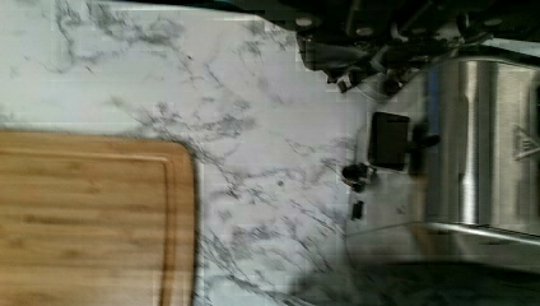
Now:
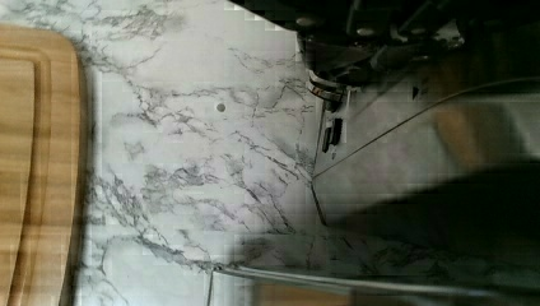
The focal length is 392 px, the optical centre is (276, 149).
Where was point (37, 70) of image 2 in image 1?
[166, 169]
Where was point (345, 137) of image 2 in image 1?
[365, 216]
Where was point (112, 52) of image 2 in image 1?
[208, 149]
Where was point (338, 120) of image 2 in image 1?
[360, 202]
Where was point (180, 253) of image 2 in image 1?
[256, 286]
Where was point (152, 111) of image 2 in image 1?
[235, 189]
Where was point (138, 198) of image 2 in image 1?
[229, 249]
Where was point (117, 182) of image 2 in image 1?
[215, 239]
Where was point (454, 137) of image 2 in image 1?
[418, 240]
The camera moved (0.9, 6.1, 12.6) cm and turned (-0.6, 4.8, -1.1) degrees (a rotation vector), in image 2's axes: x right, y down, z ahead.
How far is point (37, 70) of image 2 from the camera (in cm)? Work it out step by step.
Match in image 1: (166, 169)
Lens distortion: small
Corrected for the turn = (166, 169) rotated by (0.6, -4.8, 1.1) degrees = (129, 163)
Shift in y = 163 - 70 = 93 px
Pixels from centre = 163 - 149 = 14 px
Depth = (focal length × move down - pixels from centre × move ahead) / shift = (392 × 6.1 - 14 × 12.6) / 93 = (2391.2 - 176.4) / 93 = 2214.8 / 93 = 23.8 cm
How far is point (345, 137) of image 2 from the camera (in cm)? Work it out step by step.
Match in image 1: (365, 216)
Lens distortion: small
Corrected for the turn = (365, 216) rotated by (0.6, -4.8, 1.1) degrees = (330, 212)
Shift in y = 212 - 137 = 75 px
Pixels from centre = 212 - 149 = 63 px
Depth = (focal length × move down - pixels from centre × move ahead) / shift = (392 × 6.1 - 63 × 12.6) / 75 = (2391.2 - 793.8) / 75 = 1597.4 / 75 = 21.3 cm
